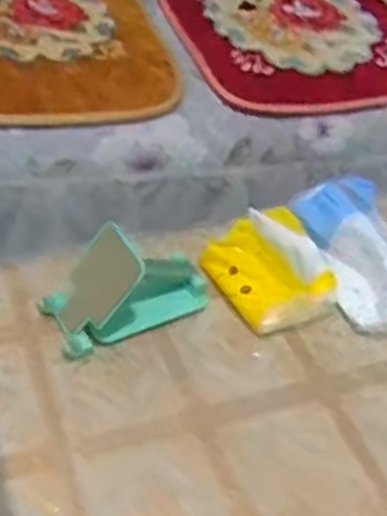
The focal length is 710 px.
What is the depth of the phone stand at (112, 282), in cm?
59.3
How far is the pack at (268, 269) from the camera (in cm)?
61.9
